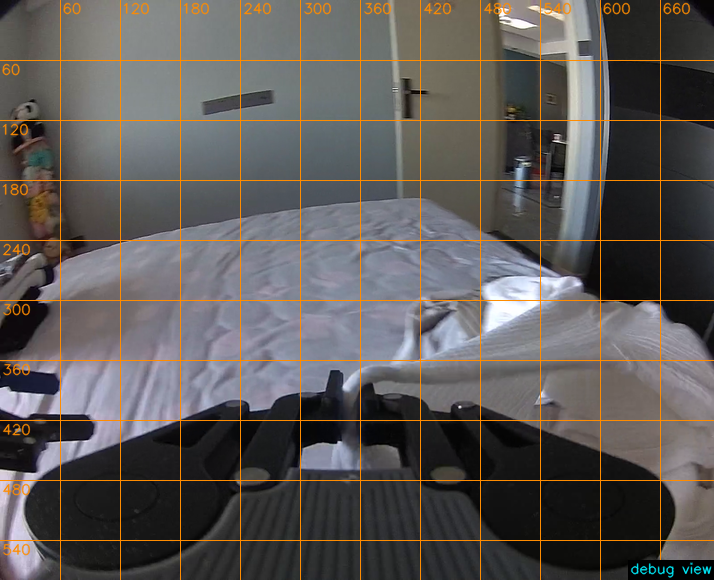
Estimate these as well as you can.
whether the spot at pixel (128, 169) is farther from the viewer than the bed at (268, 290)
Yes
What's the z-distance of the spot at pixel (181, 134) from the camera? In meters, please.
1.69
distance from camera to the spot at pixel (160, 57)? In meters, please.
1.39
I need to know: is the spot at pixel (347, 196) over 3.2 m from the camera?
No
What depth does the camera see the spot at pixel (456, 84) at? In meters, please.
1.73
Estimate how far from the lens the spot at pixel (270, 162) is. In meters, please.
1.89
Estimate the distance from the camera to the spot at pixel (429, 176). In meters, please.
2.01
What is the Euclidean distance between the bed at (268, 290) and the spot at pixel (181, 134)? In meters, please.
1.65
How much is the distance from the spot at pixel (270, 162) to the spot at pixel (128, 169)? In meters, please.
0.96
